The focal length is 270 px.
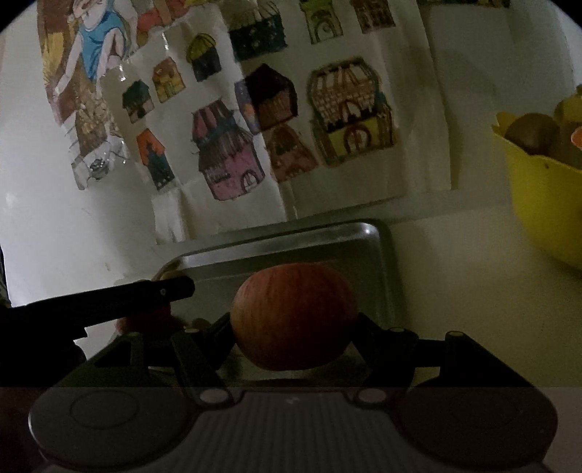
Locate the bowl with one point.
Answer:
(542,211)

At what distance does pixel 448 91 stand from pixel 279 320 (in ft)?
0.889

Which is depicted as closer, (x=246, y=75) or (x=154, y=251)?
(x=246, y=75)

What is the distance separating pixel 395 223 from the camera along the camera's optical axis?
0.289 metres

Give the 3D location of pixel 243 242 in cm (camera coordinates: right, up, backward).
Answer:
(-6.4, 1.1, -33.6)

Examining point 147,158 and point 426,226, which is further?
point 147,158

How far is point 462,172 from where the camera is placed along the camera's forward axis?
0.249 m

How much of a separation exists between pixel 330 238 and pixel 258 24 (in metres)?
0.248

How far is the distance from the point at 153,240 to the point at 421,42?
435 mm

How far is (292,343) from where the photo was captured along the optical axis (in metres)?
0.105

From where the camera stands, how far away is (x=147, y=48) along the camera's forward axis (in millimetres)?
215

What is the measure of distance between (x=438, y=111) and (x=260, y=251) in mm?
258

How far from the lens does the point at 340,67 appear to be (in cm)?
21.5

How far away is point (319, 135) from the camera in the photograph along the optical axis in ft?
0.826

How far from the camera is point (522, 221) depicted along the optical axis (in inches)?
7.00

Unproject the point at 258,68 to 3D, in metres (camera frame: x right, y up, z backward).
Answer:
(-0.035, 0.183, -0.223)

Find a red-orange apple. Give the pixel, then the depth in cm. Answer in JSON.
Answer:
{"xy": [295, 313], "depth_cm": 10.6}

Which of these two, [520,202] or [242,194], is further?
[242,194]
